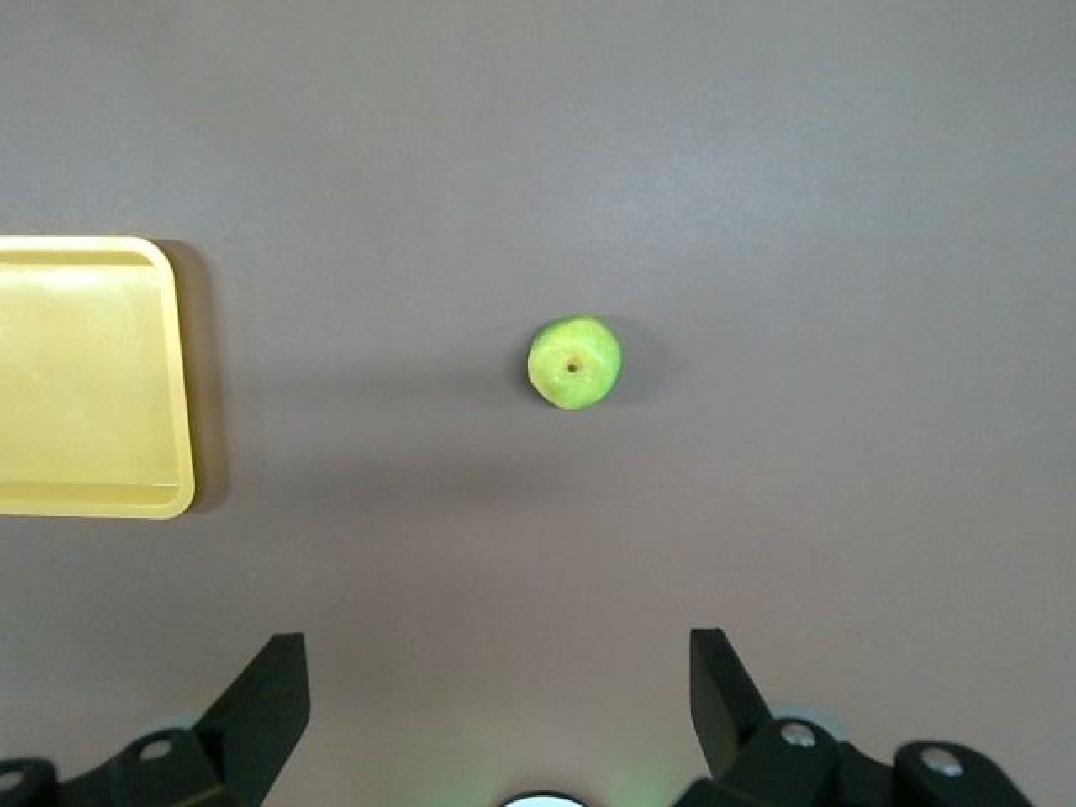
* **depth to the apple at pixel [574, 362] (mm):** 521
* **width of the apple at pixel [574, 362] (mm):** 75
